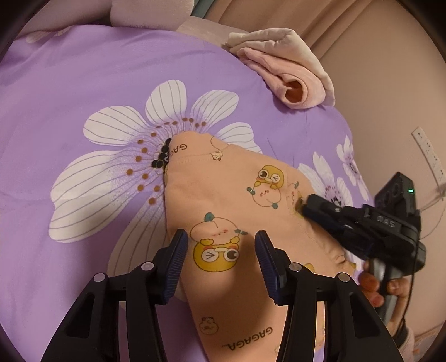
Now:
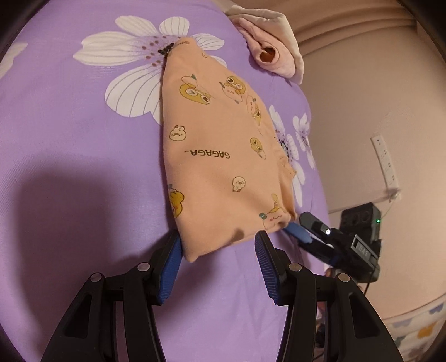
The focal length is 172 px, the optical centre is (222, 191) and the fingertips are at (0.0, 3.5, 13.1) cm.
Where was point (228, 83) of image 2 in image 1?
[261, 178]
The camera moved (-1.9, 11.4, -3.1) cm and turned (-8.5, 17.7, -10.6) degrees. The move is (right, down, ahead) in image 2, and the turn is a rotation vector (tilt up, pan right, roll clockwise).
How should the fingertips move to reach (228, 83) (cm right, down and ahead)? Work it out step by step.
Same point in image 1: (261, 178)
Lens distortion: too large to triangulate
Depth by eye ≈ 20.5 cm
Right of the camera ≈ 0.9 cm
Down from the camera ≈ -15.1 cm
Offset = (right, down, depth) − fingertips = (0.9, -15.1, 20.5) − (0.0, 3.5, 13.1) = (0.9, -18.6, 7.4) cm
Between the fingers? no
